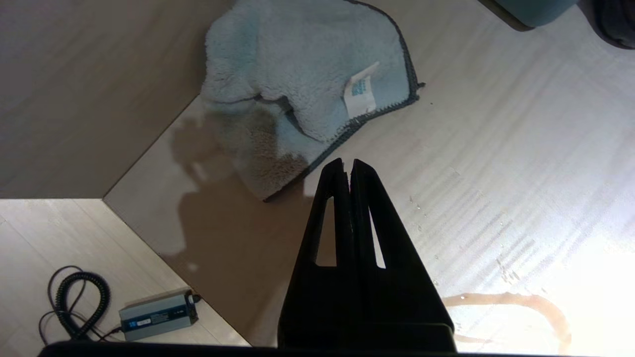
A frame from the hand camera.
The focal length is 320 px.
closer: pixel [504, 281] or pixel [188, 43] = Pixel [188, 43].
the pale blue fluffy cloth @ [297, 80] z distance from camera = 18.6 centimeters.
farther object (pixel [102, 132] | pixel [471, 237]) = Pixel [471, 237].
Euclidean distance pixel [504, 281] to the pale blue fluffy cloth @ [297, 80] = 20.4 centimeters.
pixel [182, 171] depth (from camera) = 24.4 centimeters.
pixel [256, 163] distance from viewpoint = 22.7 centimeters.
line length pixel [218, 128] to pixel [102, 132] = 7.3 centimeters.
